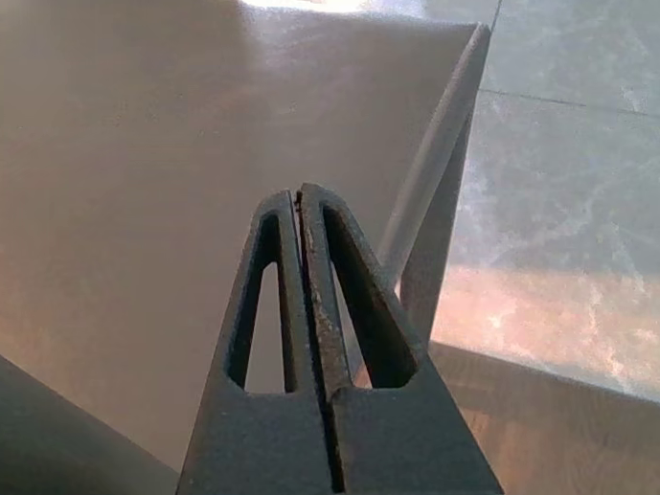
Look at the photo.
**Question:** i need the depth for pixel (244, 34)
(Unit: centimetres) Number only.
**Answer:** 38.3

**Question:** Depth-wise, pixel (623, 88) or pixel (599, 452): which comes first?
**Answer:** pixel (599, 452)

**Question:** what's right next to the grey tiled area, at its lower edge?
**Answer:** A brown wood-look area borders the grey tiles at their lower edge.

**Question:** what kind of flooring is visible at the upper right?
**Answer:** grey marbled tiles

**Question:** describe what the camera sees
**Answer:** A dark two-jaw gripper with triangular cutouts is held closed over a smooth brown-grey surface, with grey tiles and a wood-look area off to the right.

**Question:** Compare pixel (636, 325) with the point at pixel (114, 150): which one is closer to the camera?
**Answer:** point at pixel (114, 150)

